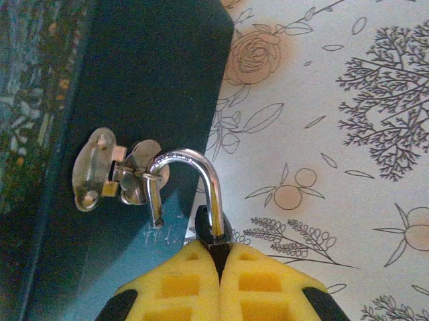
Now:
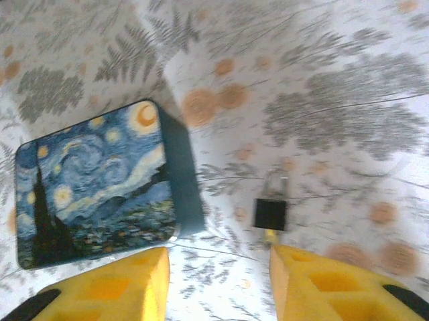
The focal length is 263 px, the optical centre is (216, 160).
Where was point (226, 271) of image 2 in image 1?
out of view
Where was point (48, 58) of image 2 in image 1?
out of view
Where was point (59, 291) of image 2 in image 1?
on the gripper
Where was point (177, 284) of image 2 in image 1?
out of view
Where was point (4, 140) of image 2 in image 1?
out of view
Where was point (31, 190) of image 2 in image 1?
out of view
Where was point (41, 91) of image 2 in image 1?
out of view
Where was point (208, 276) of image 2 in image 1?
out of view
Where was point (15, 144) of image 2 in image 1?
out of view
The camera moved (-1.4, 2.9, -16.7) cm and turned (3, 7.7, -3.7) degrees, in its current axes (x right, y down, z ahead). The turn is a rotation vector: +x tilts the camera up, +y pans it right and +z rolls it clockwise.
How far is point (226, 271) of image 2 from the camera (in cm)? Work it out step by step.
Same point in image 1: out of view, so can't triangulate
Depth ≈ 26.3 cm
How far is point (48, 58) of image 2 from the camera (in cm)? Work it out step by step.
Same point in image 1: out of view, so can't triangulate
Depth ≈ 39.5 cm
